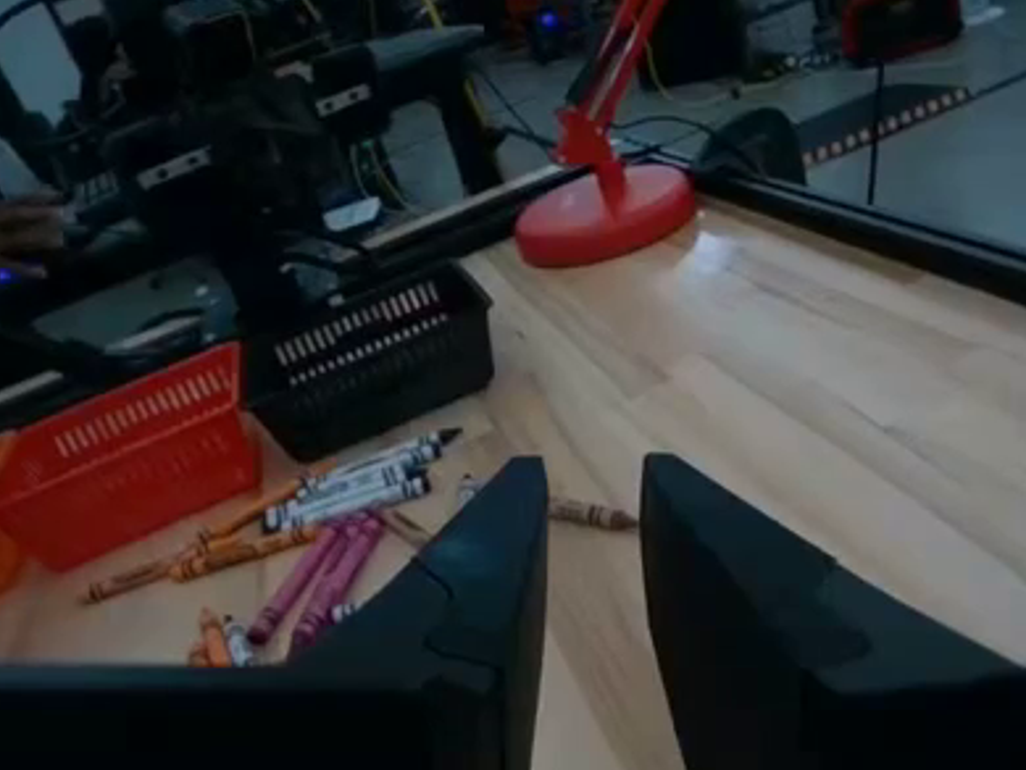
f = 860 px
What would you say the width of the black basket is? [centimetres] Leave out the unit. 14.3
Camera-wise, the brown crayon near 232,553 or the black basket, which is closer? brown crayon
